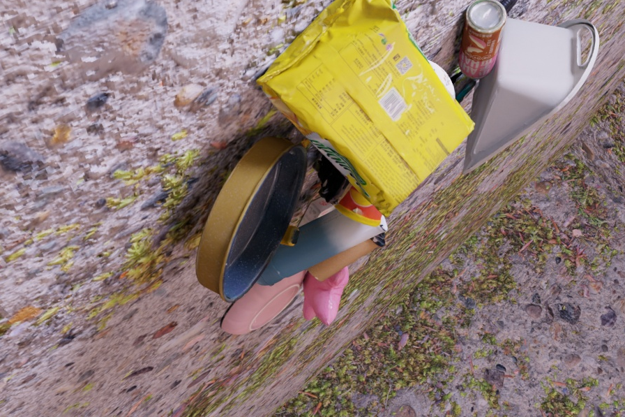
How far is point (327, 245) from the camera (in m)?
0.94
